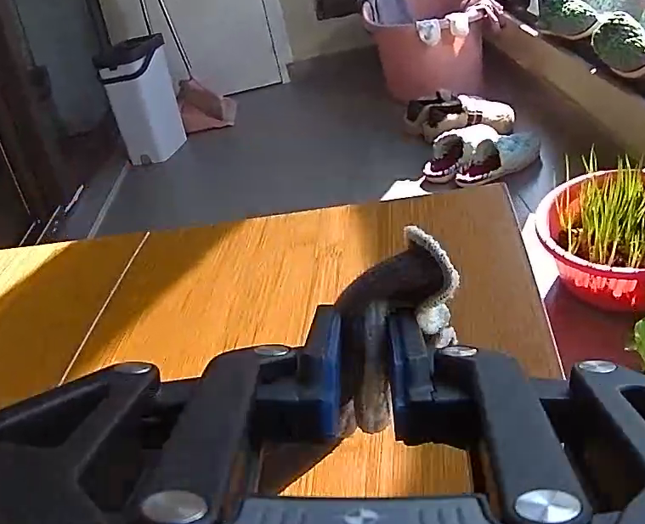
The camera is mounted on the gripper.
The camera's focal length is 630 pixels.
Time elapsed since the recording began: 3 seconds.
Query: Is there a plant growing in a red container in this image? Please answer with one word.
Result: Yes
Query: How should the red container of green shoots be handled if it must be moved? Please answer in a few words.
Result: Keep it upright and level.
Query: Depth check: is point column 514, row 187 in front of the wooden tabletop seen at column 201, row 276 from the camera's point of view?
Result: no
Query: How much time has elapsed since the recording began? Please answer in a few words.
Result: 3 seconds
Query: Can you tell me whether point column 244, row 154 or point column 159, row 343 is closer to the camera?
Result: point column 159, row 343
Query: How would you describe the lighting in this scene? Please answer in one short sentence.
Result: Strong sunlight illuminates parts of the scene and casts distinct shadows.
